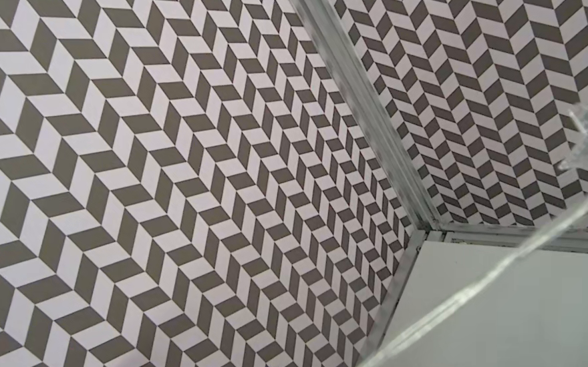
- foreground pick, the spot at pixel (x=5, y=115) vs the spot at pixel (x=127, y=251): spot at pixel (x=5, y=115)
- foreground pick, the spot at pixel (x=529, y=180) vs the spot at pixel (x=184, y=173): spot at pixel (x=184, y=173)
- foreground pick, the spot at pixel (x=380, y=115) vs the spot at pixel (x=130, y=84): spot at pixel (x=130, y=84)
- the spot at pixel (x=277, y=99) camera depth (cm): 56.9
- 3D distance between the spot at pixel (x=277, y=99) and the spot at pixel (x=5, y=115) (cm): 31.8
